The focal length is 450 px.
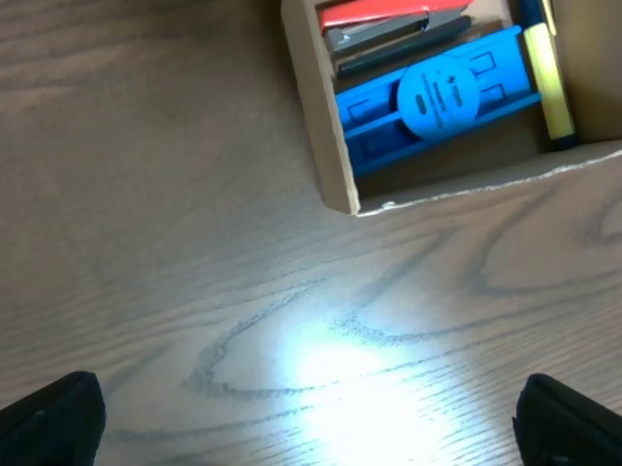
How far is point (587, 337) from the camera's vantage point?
34.3cm

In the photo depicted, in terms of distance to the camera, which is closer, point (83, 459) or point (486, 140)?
point (83, 459)

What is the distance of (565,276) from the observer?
1.105 feet

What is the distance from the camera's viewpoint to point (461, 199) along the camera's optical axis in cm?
32.4

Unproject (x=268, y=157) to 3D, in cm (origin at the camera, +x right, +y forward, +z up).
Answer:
(-2.9, 30.6, 5.1)

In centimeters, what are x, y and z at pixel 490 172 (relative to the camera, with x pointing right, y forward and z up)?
(11.5, 29.1, 3.9)

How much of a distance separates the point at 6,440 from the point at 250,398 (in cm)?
27.0

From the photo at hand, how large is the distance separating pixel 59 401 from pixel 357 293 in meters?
0.255

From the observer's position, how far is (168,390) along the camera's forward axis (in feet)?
1.034

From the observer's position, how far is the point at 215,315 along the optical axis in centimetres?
31.3

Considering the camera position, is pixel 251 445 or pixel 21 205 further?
pixel 251 445

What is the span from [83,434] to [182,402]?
0.810 feet

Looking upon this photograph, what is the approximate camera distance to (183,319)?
31.1 cm

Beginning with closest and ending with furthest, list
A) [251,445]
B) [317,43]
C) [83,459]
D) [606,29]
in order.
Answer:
1. [83,459]
2. [317,43]
3. [606,29]
4. [251,445]

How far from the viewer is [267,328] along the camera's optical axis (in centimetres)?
31.8

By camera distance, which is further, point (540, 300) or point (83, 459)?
point (540, 300)

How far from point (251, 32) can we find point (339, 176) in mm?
139

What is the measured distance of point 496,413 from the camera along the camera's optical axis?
34.2 cm

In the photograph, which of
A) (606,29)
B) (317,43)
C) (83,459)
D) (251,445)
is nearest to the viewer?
(83,459)

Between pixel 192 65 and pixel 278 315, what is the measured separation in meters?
0.178

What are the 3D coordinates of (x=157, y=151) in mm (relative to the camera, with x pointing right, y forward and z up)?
(-102, 299, 54)

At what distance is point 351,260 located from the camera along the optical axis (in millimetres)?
319

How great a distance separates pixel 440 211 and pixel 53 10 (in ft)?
0.945
